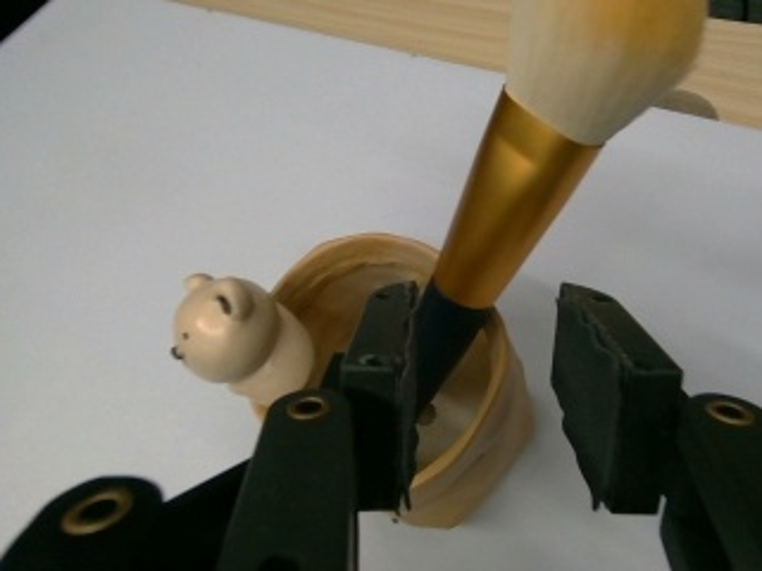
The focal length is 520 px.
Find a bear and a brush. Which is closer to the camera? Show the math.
Bear: at (227, 331), depth ≈ 12.2 cm
Brush: at (520, 189), depth ≈ 10.0 cm
Comparison: 10.0 < 12.2
Closer: brush
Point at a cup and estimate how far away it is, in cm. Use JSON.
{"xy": [491, 438], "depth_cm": 13.6}
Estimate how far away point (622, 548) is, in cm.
16.8
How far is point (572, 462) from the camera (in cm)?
18.4
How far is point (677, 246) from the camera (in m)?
0.215
